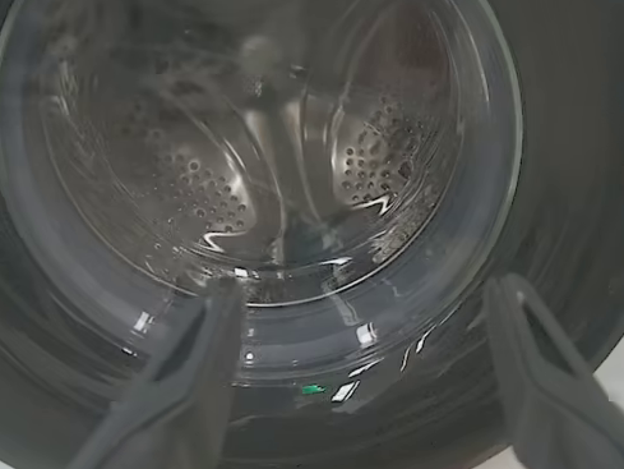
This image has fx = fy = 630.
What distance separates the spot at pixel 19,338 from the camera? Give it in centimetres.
38.2 centimetres
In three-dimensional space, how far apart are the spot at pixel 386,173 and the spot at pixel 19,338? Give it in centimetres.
24.5 centimetres
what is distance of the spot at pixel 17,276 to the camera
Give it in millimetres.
383 millimetres
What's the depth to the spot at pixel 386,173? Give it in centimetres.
41.2 centimetres
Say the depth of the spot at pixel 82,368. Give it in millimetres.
399 millimetres
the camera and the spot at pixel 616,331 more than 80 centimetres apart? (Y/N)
N
